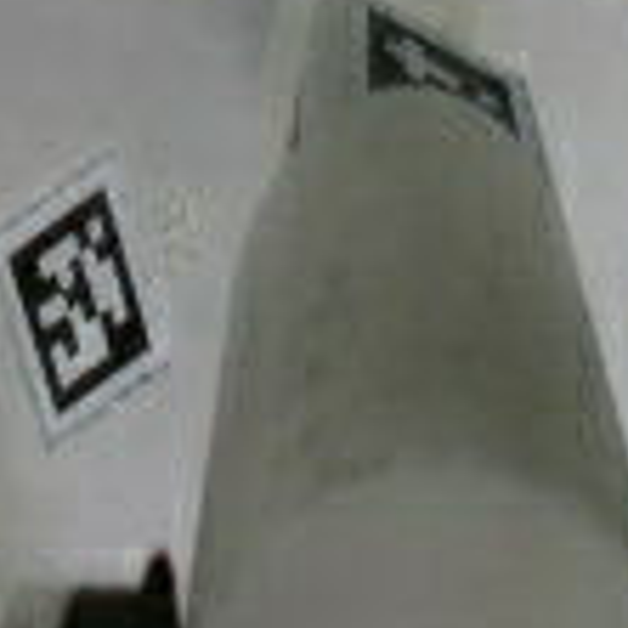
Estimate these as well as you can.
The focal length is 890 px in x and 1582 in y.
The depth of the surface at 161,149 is 158 mm.
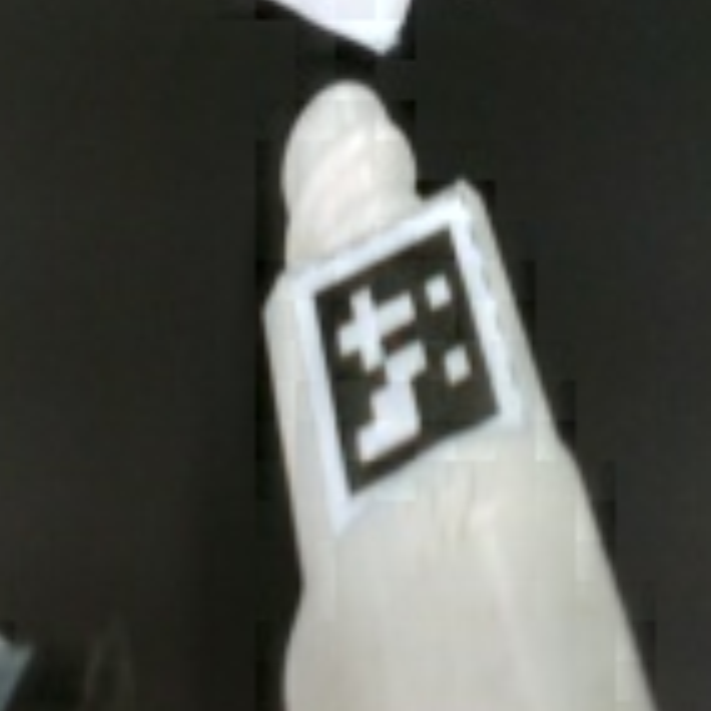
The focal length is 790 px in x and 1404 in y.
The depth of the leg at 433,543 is 87 mm.
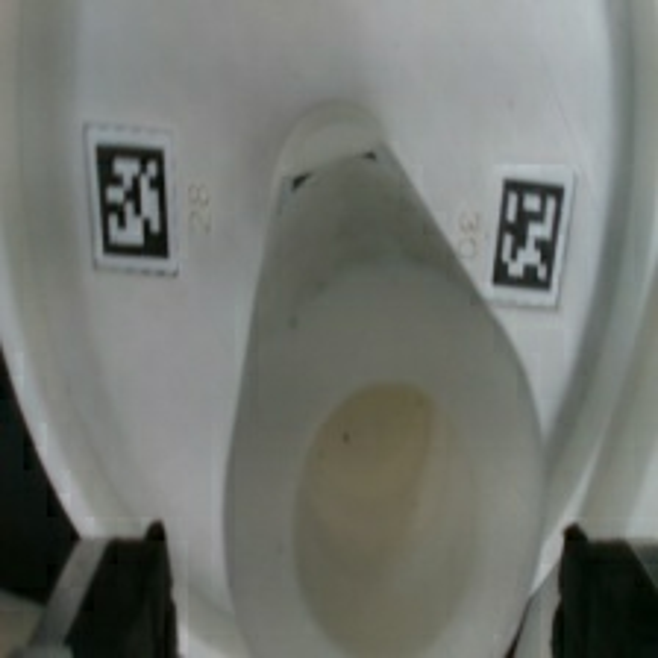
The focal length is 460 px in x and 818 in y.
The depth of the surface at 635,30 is 137 mm.
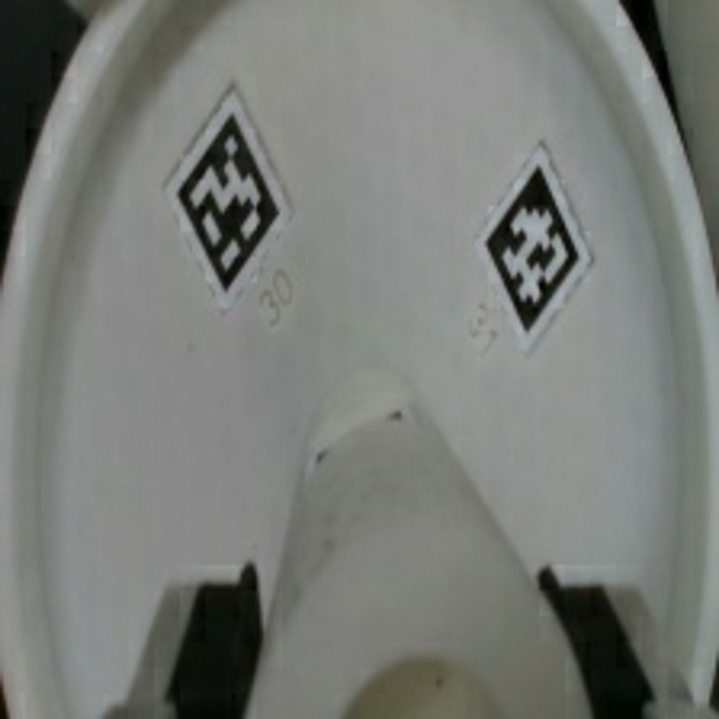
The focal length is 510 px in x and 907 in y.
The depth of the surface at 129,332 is 140 mm.
